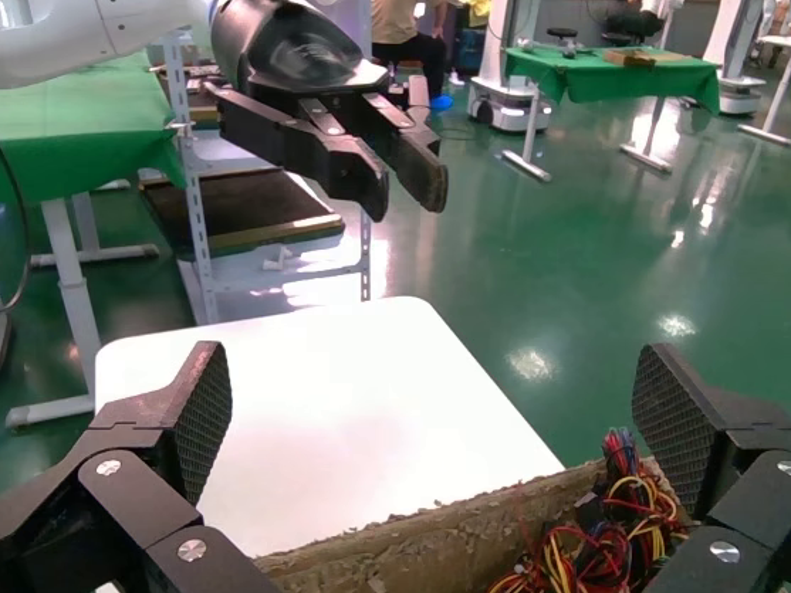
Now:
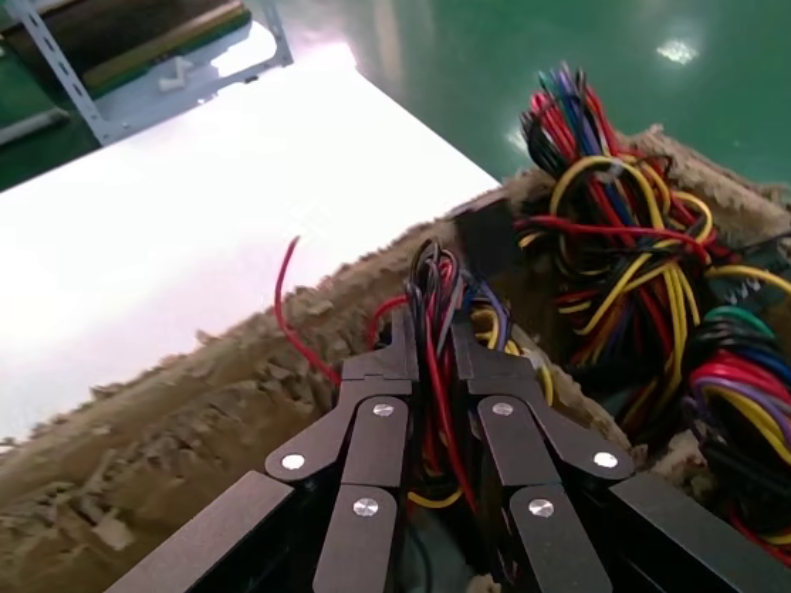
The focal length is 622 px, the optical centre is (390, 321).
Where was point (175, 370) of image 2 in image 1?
[428, 516]
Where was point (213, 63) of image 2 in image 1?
[306, 256]
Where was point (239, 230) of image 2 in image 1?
[342, 412]
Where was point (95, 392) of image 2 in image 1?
[392, 516]
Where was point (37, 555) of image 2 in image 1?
[340, 587]
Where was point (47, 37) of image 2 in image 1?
[199, 209]
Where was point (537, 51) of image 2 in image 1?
[560, 309]
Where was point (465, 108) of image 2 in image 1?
[493, 339]
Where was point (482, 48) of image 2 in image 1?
[515, 294]
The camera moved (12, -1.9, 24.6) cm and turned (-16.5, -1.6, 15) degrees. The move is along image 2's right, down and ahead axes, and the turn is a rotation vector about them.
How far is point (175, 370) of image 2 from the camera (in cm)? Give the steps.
In image 1: (428, 516)
Lens distortion: small
Without the rotation = (428, 516) rotated by (16.5, 1.6, -15) degrees = (468, 315)
Shift in x = 468 - 175 = 293 px
Pixels from centre = 468 - 390 = 78 px
Depth = (focal length * move right - pixels from centre * move ahead) / shift = (622 * 12 - 78 * 24.6) / 293 = (7464 - 1918.8) / 293 = 5545.2 / 293 = 18.9 cm
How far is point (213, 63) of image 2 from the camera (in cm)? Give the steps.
In image 1: (306, 256)
Lens distortion: small
Without the rotation = (306, 256) rotated by (16.5, 1.6, -15) degrees = (279, 91)
Shift in x = 279 - 213 = 66 px
Pixels from centre = 279 - 390 = -111 px
Depth = (focal length * move right - pixels from centre * move ahead) / shift = (622 * 12 - (-111) * 24.6) / 66 = (7464 - (-2730.6)) / 66 = 10194.6 / 66 = 154.5 cm
